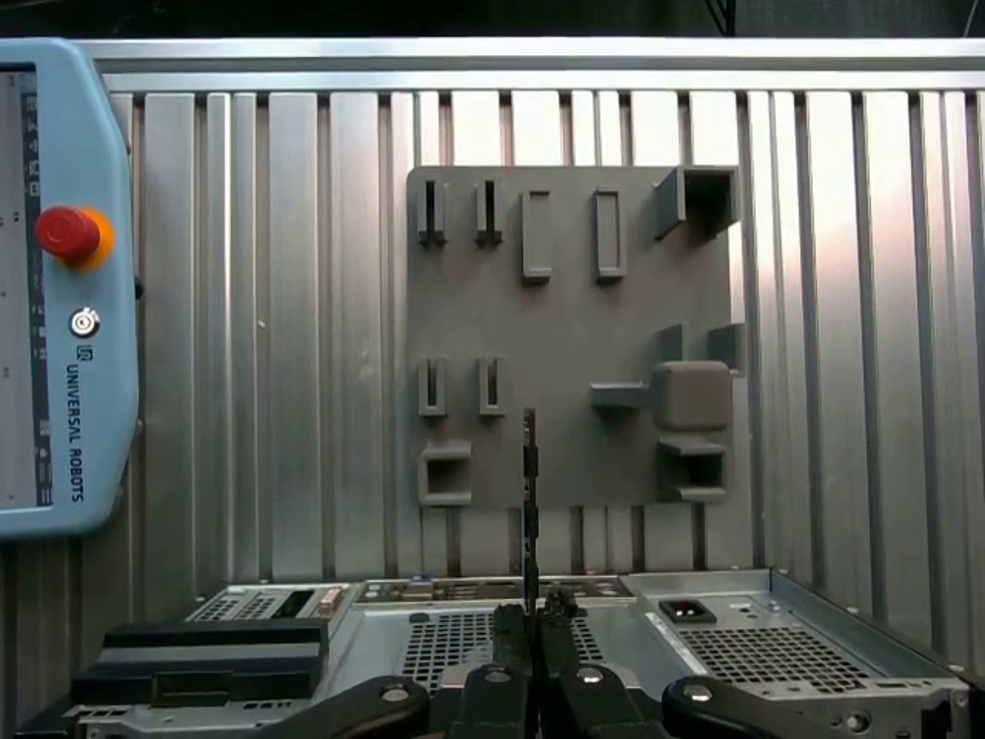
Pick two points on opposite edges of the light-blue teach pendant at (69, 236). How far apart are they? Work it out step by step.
Real size ≈ 28.7 cm
Endpoints: (69, 43), (69, 533)
Size in the image = 533 - 43 = 490 px
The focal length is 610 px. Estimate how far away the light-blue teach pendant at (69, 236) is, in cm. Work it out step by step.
Distance = focal length · real size / size in the image = 610 · 28.7 / 490 = 35.7 cm
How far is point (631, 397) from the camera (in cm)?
29.7
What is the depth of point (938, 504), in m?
0.398
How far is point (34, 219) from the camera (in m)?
0.354
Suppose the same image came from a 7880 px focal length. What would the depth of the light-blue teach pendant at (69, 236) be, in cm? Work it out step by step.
Distance = focal length · real size / size in the image = 7880 · 28.7 / 490 = 461.5 cm
